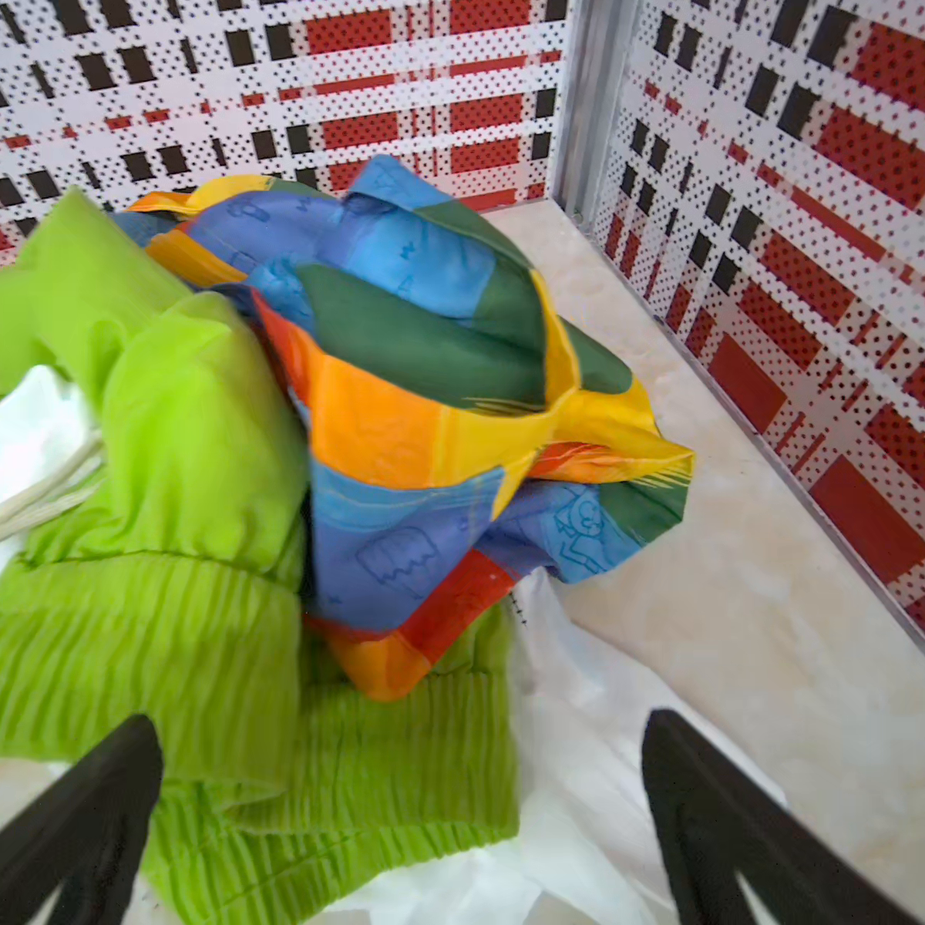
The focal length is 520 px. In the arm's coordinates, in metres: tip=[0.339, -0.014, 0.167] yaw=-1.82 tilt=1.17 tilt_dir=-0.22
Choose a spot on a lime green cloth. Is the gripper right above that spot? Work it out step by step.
Lime green cloth: at (153, 480)
Where the gripper would land: (420, 822)
Error right in the image: about -0.071 m
Error up in the image: about 0.067 m
Image right, in the arm's axes = (cos(yaw), sin(yaw)) = (cos(-1.82), sin(-1.82)) = (-0.247, -0.969)
Image up, in the arm's axes = (-sin(yaw), cos(yaw)) = (0.969, -0.247)
Move = error right * image right + error up * image up = -0.071 * (-0.247, -0.969) + 0.067 * (0.969, -0.247) = (0.082, 0.052) m
New position = tip + move = (0.339, -0.014) + (0.082, 0.052) = (0.421, 0.038) m
Distance to move = sqrt(0.082^2 + 0.052^2) = 0.097 m
Lined up (within 0.02 m)? 0.097 >= 0.02, so no
